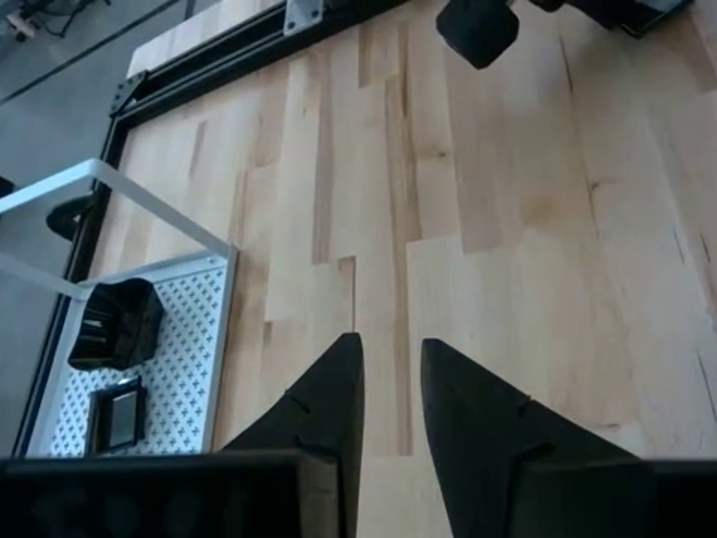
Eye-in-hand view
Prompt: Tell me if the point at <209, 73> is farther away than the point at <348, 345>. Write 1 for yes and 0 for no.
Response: 1

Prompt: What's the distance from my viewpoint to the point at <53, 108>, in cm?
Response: The point at <53, 108> sits 291.2 cm from the camera.

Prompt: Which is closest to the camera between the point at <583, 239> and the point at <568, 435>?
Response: Comparing the point at <583, 239> with the point at <568, 435>, the nearer to the camera is the point at <568, 435>.

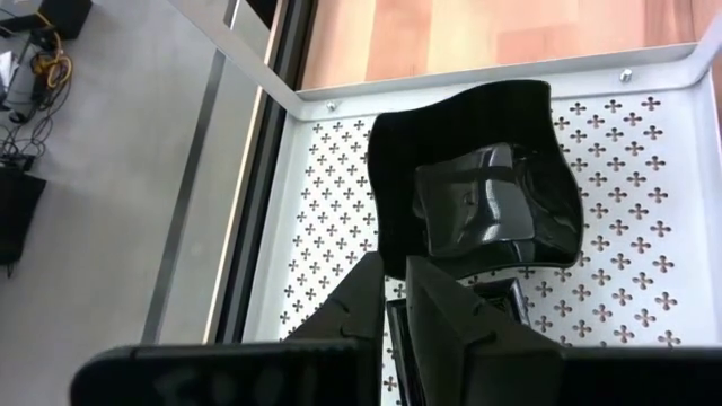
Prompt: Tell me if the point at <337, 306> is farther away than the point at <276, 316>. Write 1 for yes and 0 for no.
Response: 0

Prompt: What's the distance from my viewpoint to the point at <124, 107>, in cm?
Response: The point at <124, 107> sits 196.6 cm from the camera.

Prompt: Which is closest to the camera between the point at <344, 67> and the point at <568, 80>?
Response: Comparing the point at <344, 67> with the point at <568, 80>, the nearer to the camera is the point at <568, 80>.

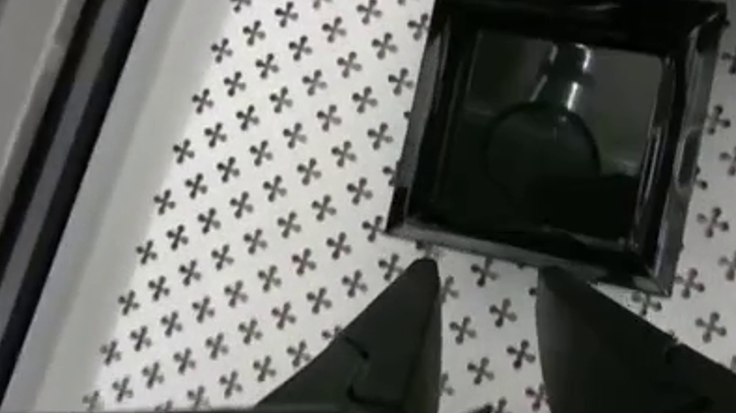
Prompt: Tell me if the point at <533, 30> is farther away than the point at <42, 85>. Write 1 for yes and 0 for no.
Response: 0

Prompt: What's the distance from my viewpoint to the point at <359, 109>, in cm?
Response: The point at <359, 109> sits 17.0 cm from the camera.

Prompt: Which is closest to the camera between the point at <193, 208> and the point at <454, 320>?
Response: Comparing the point at <193, 208> with the point at <454, 320>, the nearer to the camera is the point at <454, 320>.

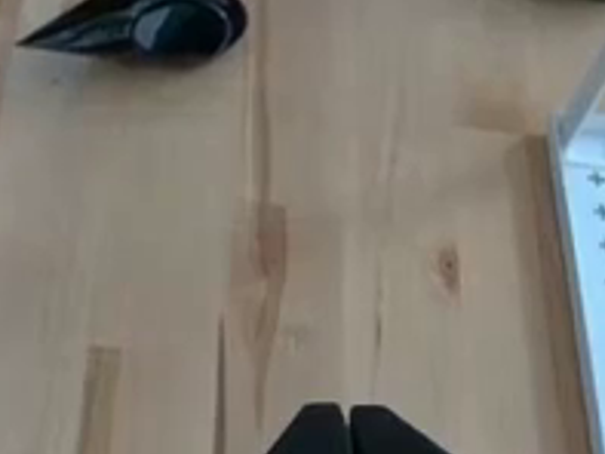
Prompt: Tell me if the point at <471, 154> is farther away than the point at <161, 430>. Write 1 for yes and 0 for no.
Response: 1

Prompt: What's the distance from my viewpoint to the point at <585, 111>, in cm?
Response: The point at <585, 111> sits 39.3 cm from the camera.

